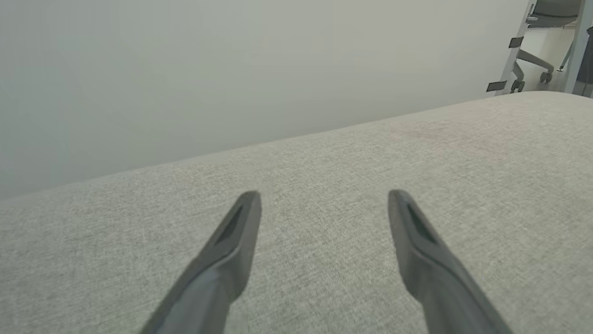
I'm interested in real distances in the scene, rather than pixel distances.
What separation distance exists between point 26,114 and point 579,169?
20.65 inches

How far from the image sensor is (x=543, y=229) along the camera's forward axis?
0.16 metres

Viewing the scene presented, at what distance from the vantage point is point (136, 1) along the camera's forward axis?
13.75 inches

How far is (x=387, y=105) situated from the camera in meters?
0.57

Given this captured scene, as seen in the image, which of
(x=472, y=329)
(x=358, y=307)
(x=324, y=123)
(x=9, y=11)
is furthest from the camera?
(x=324, y=123)

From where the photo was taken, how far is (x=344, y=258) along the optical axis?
14.3cm

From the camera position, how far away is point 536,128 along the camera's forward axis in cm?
29.6

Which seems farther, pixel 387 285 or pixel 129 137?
pixel 129 137

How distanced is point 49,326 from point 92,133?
0.34m

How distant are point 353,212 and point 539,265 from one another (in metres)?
0.09

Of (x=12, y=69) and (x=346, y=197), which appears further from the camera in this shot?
(x=12, y=69)

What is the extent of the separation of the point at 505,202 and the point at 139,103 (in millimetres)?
395

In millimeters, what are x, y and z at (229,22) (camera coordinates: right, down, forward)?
(-81, -176, 399)

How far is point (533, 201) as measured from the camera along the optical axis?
0.18 m

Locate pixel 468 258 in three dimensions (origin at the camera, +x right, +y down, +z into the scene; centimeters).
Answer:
(7.9, 4.2, 14.4)

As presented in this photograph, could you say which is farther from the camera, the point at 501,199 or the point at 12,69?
the point at 12,69

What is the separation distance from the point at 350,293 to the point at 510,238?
9.3 cm

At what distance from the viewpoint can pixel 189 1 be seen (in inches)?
14.57

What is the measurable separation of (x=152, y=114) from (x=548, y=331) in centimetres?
42.9

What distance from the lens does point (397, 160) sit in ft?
0.76

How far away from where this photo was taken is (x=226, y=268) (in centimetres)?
7.5

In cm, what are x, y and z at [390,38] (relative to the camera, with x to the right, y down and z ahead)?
(14.9, -20.4, 51.0)

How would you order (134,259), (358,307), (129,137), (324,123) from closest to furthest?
(358,307) < (134,259) < (129,137) < (324,123)
